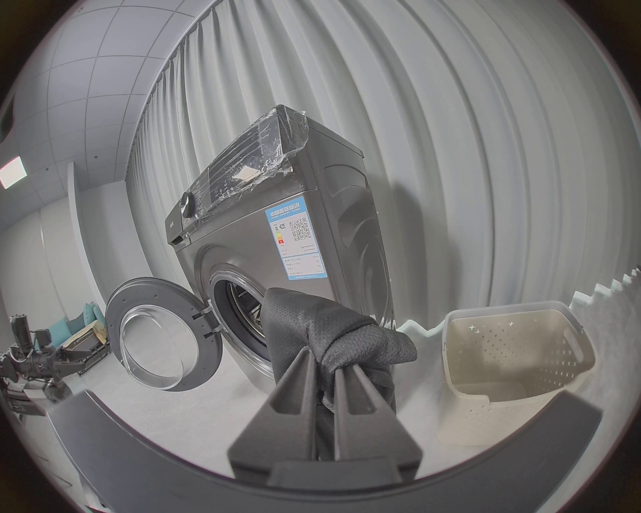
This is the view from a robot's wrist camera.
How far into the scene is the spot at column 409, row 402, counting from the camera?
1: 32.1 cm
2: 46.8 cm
2
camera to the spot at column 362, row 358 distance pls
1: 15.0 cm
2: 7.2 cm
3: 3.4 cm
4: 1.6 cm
2
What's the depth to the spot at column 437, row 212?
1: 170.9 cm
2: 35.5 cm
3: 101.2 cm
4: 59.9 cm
4
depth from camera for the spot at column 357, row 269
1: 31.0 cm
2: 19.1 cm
1
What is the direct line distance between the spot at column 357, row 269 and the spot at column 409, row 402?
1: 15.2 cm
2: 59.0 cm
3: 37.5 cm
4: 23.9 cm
2
